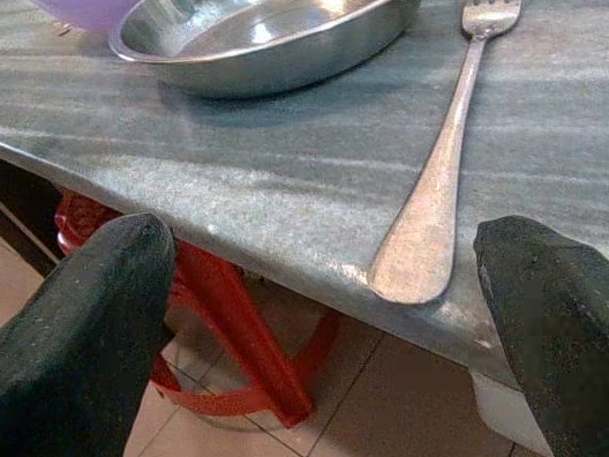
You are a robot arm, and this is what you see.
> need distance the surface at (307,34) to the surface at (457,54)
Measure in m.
0.059
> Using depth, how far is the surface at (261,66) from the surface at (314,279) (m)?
0.086
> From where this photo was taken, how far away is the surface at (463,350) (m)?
0.100
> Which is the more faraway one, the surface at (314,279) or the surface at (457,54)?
surface at (457,54)
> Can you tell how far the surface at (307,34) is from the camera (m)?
0.156
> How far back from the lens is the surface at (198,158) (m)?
0.175
